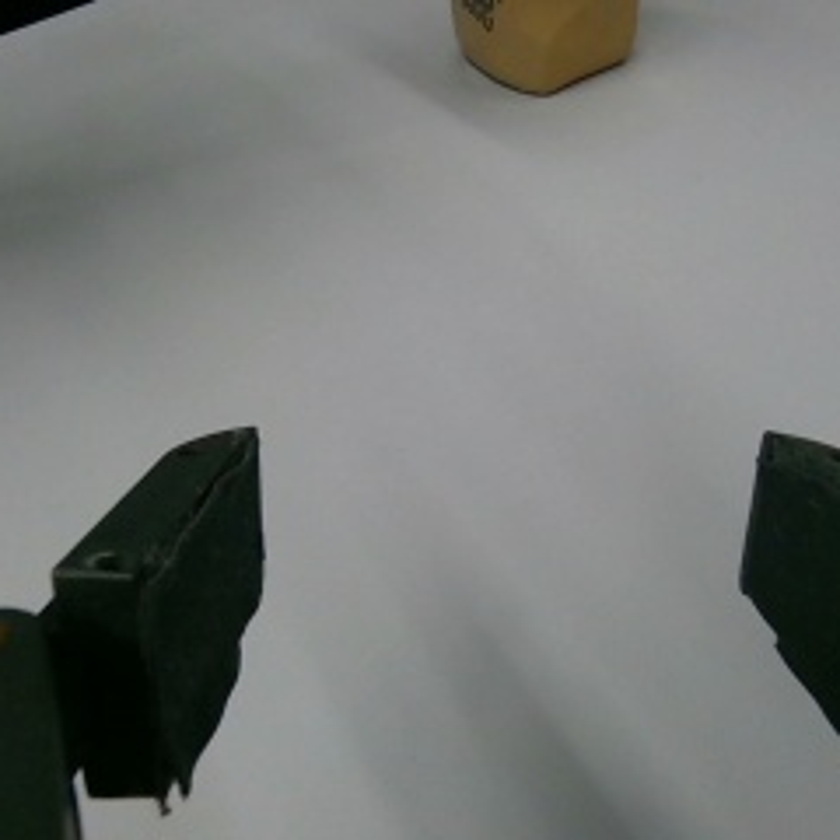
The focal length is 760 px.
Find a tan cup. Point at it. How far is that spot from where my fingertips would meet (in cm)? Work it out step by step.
Where the fingertips would meet: pixel (489, 464), depth ≈ 11.2 cm
Tan cup: pixel (537, 43), depth ≈ 30.2 cm
Forward = object depth - fingertip depth = 30.2 - 11.2 = 19.0 cm
Right of the fingertips ≈ 3.4 cm
Down from the fingertips ≈ -15.6 cm
Total distance = √(forward² + right² + down²) = √(19.0² + 3.4² + (-15.6)²) = 24.8 cm
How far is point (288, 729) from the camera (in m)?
0.17
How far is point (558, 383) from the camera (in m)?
0.22
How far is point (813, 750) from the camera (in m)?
0.15
